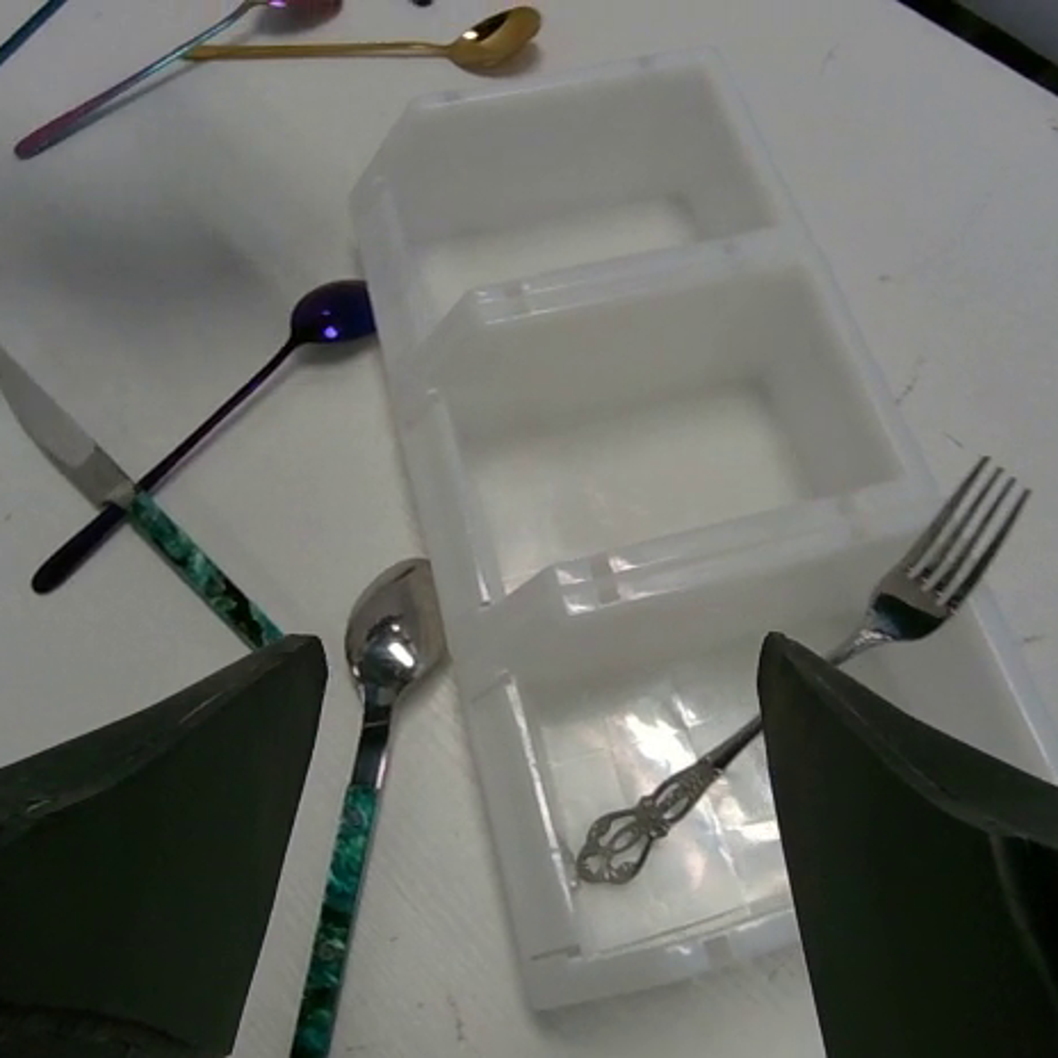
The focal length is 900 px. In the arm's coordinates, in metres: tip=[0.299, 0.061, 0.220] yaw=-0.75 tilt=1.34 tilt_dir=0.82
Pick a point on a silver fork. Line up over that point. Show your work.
Silver fork: pixel (924, 591)
Spot straight below the gripper: (545, 825)
Offset right in the image: about 0.126 m
Offset up in the image: about 0.072 m
Image right, in the arm's axes = (cos(yaw), sin(yaw)) = (cos(-0.75), sin(-0.75)) = (0.732, -0.682)
Image up, in the arm's axes = (-sin(yaw), cos(yaw)) = (0.682, 0.732)
Move = offset right * image right + offset up * image up = 0.126 * (0.732, -0.682) + 0.072 * (0.682, 0.732) = (0.141, -0.033) m
Goal = tip + move = (0.299, 0.061) + (0.141, -0.033) = (0.440, 0.028) m
Length of the move = sqrt(0.141^2 + (-0.033)^2) = 0.145 m
Already lined up (within 0.02 m)? 0.145 >= 0.02, so no
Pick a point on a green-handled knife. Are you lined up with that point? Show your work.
Green-handled knife: pixel (58, 434)
Spot straight below the gripper: (545, 825)
Offset right in the image: about -0.228 m
Offset up in the image: about 0.177 m
Image right, in the arm's axes = (cos(yaw), sin(yaw)) = (cos(-0.75), sin(-0.75)) = (0.732, -0.682)
Image up, in the arm's axes = (-sin(yaw), cos(yaw)) = (0.682, 0.732)
Move = offset right * image right + offset up * image up = -0.228 * (0.732, -0.682) + 0.177 * (0.682, 0.732) = (-0.046, 0.285) m
Goal = tip + move = (0.299, 0.061) + (-0.046, 0.285) = (0.253, 0.346) m
Length of the move = sqrt((-0.046)^2 + 0.285^2) = 0.289 m
Lined up (within 0.02 m)? 0.289 >= 0.02, so no
